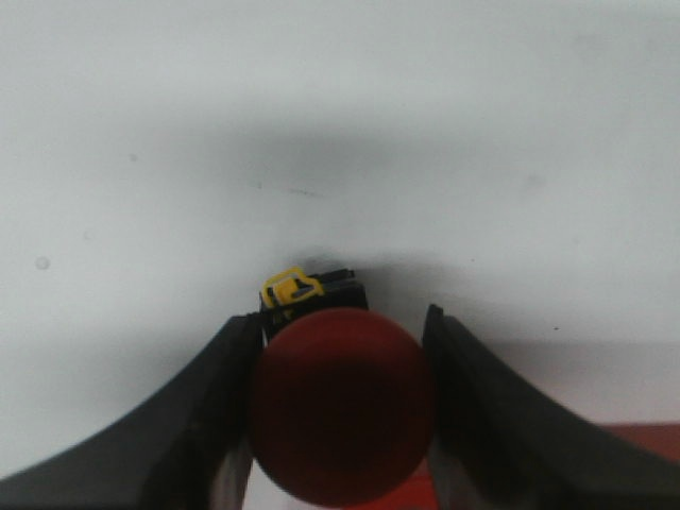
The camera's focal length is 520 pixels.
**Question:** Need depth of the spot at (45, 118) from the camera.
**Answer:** approx. 16.9 cm

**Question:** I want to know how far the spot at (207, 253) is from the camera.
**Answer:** approx. 17.8 cm

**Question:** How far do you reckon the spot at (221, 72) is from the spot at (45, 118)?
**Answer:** approx. 5.8 cm

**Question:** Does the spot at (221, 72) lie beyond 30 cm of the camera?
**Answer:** no

